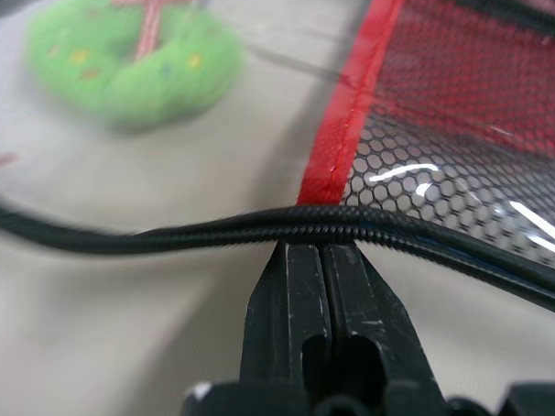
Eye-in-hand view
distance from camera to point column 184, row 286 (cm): 10.6
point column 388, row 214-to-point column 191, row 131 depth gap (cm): 5.3
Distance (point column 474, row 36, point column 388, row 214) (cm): 11.4
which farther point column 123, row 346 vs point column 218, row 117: point column 218, row 117
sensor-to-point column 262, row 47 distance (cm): 15.4
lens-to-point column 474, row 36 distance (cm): 14.8
